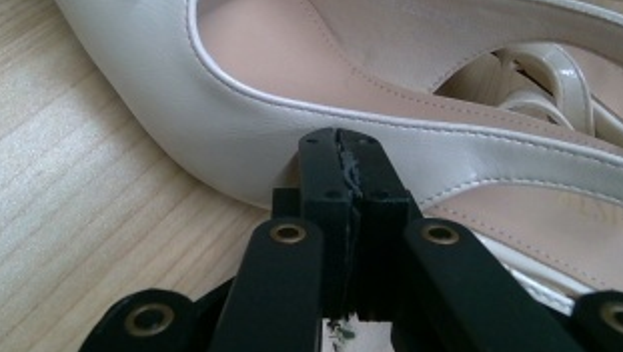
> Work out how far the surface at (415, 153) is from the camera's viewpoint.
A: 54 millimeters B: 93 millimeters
B: 93 millimeters
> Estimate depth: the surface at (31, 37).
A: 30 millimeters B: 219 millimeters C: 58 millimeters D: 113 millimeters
D: 113 millimeters
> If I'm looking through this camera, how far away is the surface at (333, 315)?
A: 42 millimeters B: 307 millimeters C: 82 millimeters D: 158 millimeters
C: 82 millimeters
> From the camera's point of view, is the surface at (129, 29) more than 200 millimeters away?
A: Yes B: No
B: No
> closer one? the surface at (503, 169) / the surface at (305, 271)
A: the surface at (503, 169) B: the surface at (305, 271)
B: the surface at (305, 271)
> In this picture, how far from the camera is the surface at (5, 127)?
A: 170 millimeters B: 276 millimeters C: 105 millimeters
C: 105 millimeters
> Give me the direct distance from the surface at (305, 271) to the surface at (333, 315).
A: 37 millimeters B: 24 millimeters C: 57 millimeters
B: 24 millimeters
